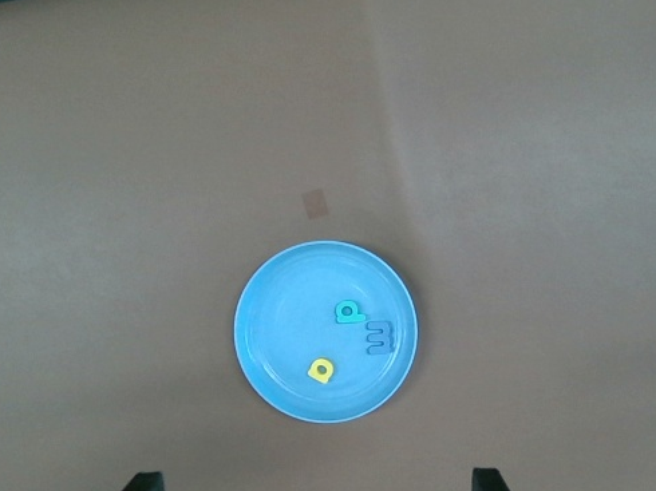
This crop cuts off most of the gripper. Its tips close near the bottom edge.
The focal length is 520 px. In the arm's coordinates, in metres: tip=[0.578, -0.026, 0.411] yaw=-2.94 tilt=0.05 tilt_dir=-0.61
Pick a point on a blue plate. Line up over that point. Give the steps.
Blue plate: at (327, 321)
Where the gripper would land: (358, 321)
Error right in the picture ≈ -0.035 m
Error up in the picture ≈ 0.000 m
Picture right, in the arm's axes = (cos(yaw), sin(yaw)) = (cos(-2.94), sin(-2.94)) = (-0.980, -0.200)
Picture up, in the arm's axes = (-sin(yaw), cos(yaw)) = (0.200, -0.980)
Move = error right × picture right + error up × picture up = -0.035 × (-0.980, -0.200) + 0.000 × (0.200, -0.980) = (0.034, 0.007) m
New position = tip + move = (0.578, -0.026) + (0.034, 0.007) = (0.612, -0.019) m
Length of the move = √(0.034² + 0.007²) = 0.035 m
Lined up before the move (within 0.02 m)? 0.035 ≥ 0.02, so no
